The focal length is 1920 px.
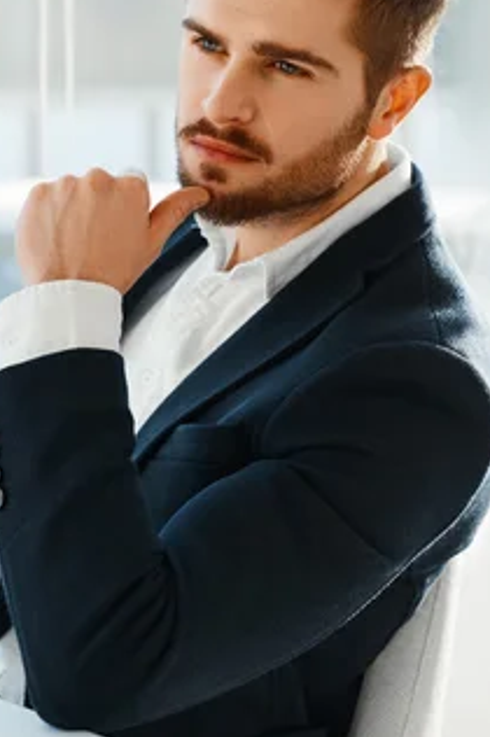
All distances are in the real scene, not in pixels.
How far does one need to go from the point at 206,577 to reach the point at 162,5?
2.20 m

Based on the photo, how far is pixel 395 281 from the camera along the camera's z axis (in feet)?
5.02

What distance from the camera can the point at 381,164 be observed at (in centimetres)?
169

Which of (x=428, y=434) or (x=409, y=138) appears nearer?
(x=428, y=434)

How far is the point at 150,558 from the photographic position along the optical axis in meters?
1.34

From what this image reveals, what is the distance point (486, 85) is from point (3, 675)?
6.29 ft

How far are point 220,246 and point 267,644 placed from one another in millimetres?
506

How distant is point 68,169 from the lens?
3.38 meters

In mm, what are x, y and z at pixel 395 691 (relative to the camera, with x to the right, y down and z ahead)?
(115, 248, 1483)

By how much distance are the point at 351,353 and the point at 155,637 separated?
0.27 meters

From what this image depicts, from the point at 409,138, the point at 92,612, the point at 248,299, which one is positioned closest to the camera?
the point at 92,612

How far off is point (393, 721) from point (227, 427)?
0.85 feet

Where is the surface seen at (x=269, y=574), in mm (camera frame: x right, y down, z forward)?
(17, 146, 1357)

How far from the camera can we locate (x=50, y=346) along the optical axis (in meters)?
1.39

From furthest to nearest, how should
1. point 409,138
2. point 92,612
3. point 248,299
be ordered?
point 409,138 → point 248,299 → point 92,612

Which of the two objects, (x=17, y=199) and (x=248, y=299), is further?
(x=17, y=199)

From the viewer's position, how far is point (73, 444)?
4.45ft

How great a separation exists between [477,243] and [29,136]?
2.62ft

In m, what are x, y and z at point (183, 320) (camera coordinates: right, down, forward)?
(-0.06, -0.04, 1.75)

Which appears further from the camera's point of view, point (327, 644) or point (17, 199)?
point (17, 199)

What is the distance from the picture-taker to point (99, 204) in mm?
1502

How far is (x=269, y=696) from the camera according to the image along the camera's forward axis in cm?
147

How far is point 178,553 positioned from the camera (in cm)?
136
